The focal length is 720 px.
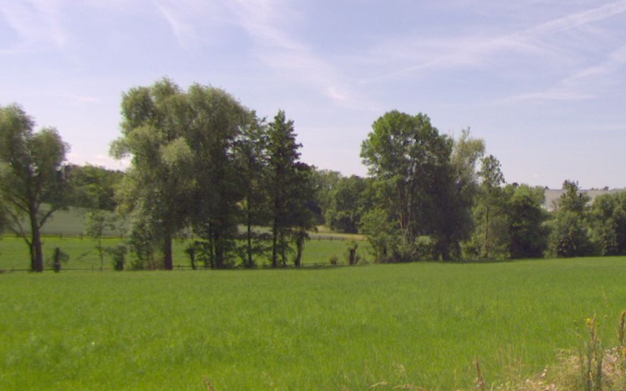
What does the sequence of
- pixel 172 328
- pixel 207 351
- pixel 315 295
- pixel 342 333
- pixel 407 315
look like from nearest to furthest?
pixel 207 351, pixel 342 333, pixel 172 328, pixel 407 315, pixel 315 295

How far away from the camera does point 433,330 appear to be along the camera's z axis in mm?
15136

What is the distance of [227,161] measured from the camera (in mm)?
78571

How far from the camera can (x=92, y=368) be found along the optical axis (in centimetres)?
1123

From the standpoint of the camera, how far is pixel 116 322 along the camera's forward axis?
18.5 m

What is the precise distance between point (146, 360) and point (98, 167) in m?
68.5

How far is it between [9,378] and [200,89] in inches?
2672

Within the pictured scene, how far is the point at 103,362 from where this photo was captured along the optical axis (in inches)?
467

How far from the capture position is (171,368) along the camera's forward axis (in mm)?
10824

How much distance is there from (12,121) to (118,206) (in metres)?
16.4

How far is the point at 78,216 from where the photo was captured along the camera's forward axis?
68.7 m

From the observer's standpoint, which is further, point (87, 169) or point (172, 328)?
point (87, 169)

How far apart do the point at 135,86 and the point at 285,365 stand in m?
71.7

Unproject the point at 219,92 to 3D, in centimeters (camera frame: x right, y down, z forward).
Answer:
(-923, -1001, 7671)

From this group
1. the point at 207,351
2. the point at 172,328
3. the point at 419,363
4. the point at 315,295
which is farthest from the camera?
the point at 315,295

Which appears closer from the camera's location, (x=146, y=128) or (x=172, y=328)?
(x=172, y=328)

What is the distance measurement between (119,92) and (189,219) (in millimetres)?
14559

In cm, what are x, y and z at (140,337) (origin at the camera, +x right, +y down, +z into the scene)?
(-332, 269, 1462)

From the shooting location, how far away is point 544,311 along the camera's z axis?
1917 centimetres

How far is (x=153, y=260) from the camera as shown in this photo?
79.7 meters

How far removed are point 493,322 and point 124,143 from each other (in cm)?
6352

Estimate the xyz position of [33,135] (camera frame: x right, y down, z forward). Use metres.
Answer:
(-25.29, -5.14, 71.46)

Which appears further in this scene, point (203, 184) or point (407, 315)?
point (203, 184)
